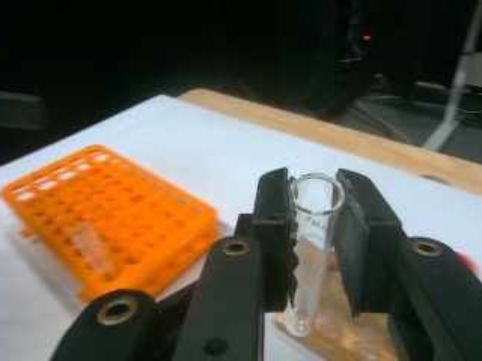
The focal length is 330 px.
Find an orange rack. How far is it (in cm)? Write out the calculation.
Position in the image: (125, 229)
Edges: (59, 259), (154, 176)
Size in the image = √((154 − 59)² + (259 − 176)²) = 126 px
True size ≈ 12.3 cm
Distance from the camera = focal length × true size ÷ size in the image = 330 × 12.3 ÷ 126 = 32.2 cm
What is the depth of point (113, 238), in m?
0.304
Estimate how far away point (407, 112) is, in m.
1.882
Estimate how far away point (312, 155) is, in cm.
47.5
